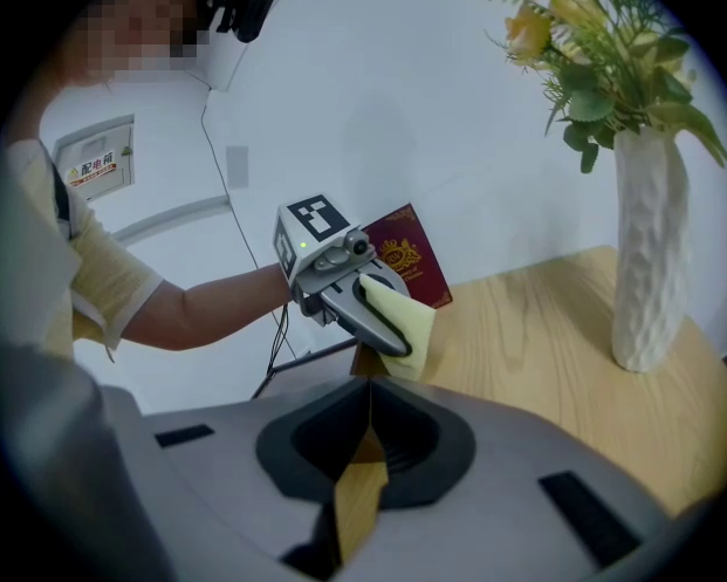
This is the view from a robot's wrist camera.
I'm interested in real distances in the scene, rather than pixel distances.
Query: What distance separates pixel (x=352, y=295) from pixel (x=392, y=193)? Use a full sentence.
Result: The Euclidean distance from pixel (x=352, y=295) to pixel (x=392, y=193) measures 334 millimetres.
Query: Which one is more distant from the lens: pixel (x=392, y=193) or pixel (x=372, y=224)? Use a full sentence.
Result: Between pixel (x=392, y=193) and pixel (x=372, y=224), the more distant from the lens is pixel (x=392, y=193).
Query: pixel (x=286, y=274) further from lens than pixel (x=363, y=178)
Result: no
